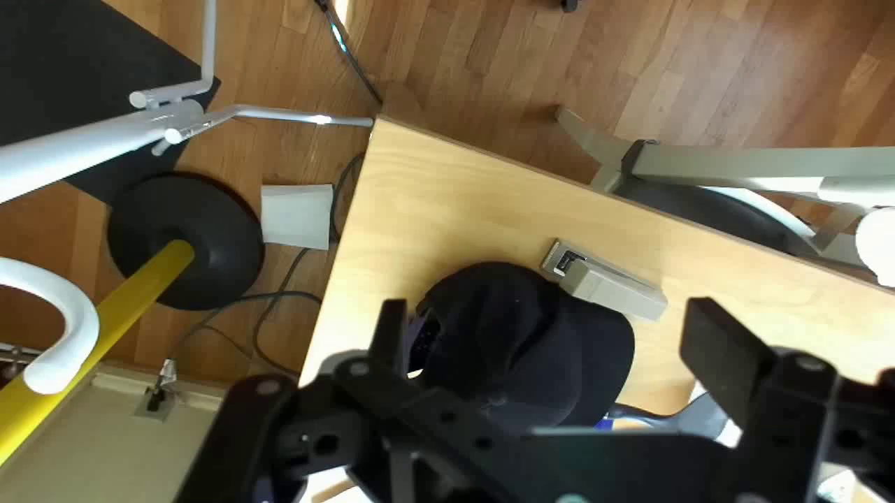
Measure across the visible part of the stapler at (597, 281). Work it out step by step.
Physical size ≈ 13.4 cm
Edges: (546, 257), (663, 312)
Size in the image = √((663 - 546)² + (312 - 257)²) = 129 px
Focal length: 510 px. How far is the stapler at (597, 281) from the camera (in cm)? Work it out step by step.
Distance from the camera = focal length × physical size / size in the image = 510 × 13.4 / 129 = 53.0 cm
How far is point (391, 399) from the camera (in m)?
0.101
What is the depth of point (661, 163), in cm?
72.1
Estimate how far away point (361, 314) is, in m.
0.541
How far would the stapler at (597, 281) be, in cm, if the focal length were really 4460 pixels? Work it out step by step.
Distance from the camera = focal length × physical size / size in the image = 4460 × 13.4 / 129 = 463.3 cm
